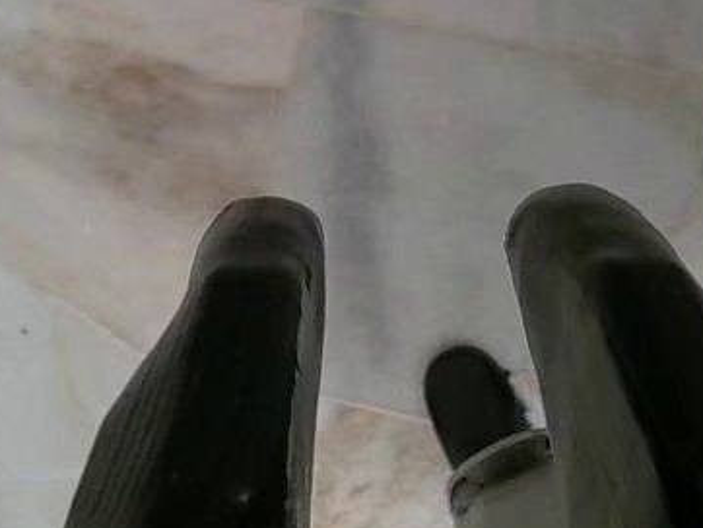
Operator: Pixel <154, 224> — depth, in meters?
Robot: That's 0.66 meters.
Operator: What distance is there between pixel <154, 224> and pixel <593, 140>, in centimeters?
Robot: It comes to 37 centimeters.
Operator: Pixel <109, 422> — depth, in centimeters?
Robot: About 7 centimeters from the camera.
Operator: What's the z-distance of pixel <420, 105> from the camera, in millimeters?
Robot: Estimated at 625 millimeters.
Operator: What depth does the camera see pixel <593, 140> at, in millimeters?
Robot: Looks like 611 millimeters.
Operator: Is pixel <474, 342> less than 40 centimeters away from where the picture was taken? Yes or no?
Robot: no
